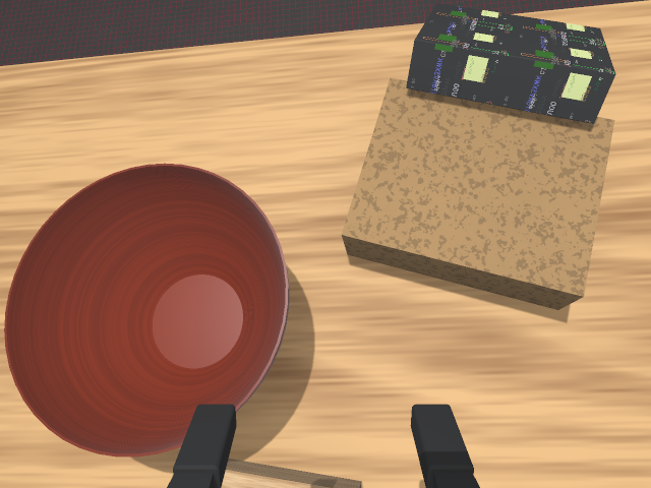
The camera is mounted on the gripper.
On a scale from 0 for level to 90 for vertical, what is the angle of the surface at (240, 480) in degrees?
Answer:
1
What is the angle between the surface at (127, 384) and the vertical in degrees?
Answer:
36
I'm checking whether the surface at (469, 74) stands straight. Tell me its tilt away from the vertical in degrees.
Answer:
35
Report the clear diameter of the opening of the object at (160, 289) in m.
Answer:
0.15
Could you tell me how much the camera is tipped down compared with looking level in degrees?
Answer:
72
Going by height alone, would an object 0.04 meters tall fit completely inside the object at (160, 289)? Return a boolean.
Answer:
true
